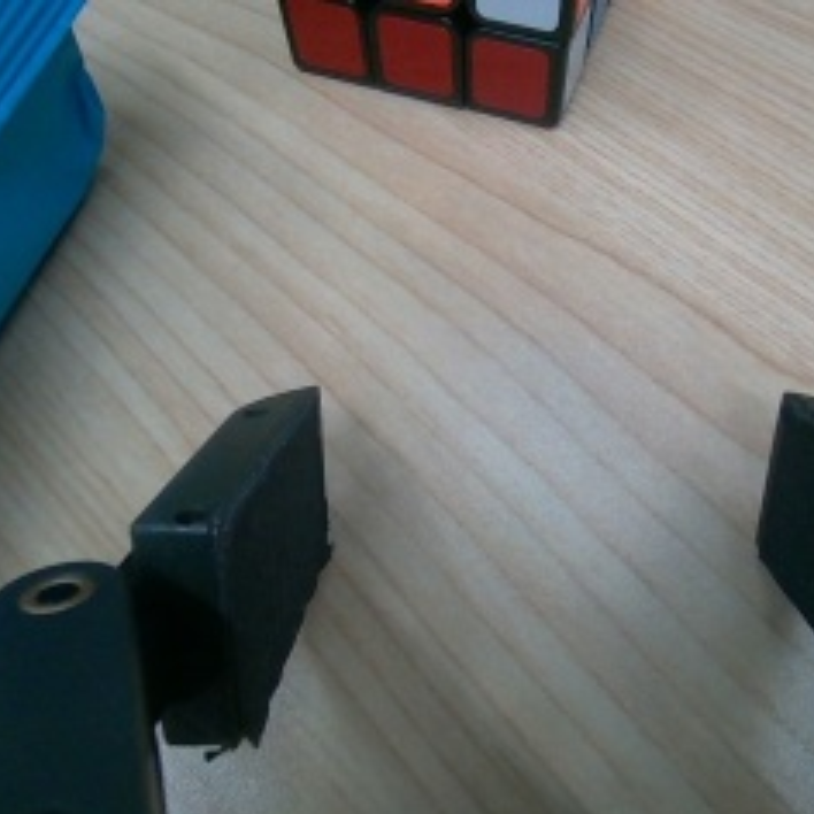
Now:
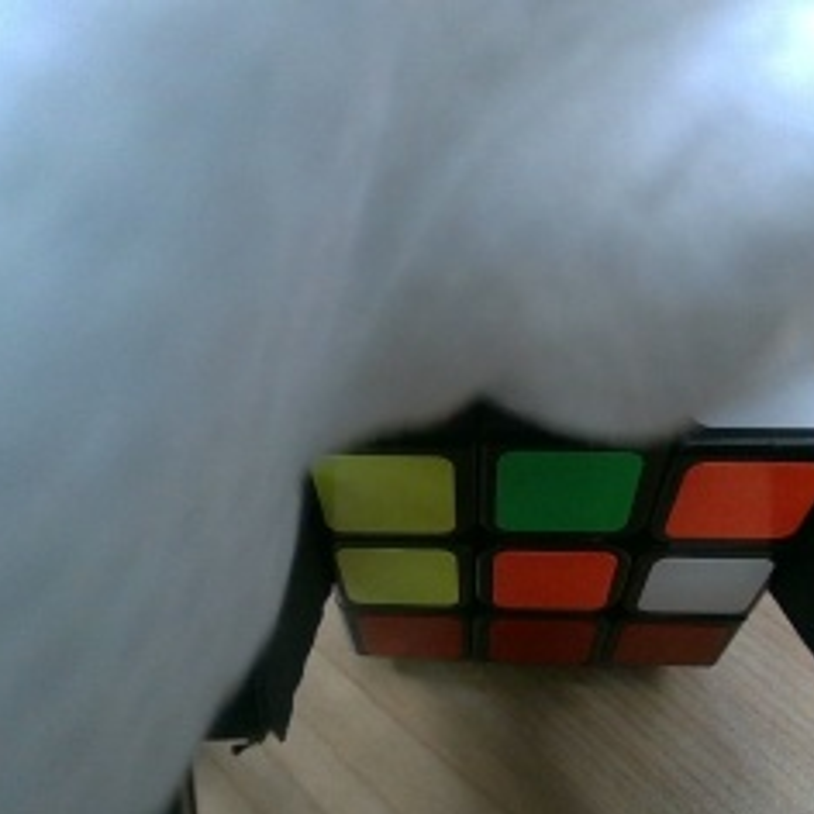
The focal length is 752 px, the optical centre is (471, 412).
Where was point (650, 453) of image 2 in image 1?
out of view
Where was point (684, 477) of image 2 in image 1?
out of view
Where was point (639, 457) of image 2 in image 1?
out of view
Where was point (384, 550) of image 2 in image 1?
out of view
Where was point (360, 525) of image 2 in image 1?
out of view
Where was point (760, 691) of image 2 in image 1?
[654, 103]
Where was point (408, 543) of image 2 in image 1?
out of view
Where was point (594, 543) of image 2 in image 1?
out of view
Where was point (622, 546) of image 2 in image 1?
out of view
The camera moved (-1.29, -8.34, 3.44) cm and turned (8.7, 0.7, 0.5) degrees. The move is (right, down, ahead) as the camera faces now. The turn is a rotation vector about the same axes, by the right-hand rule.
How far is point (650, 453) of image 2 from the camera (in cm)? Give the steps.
Same point in image 1: out of view, so can't triangulate
Estimated depth ≈ 6.9 cm
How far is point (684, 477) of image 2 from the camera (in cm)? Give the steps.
Same point in image 1: out of view, so can't triangulate
Estimated depth ≈ 7.1 cm
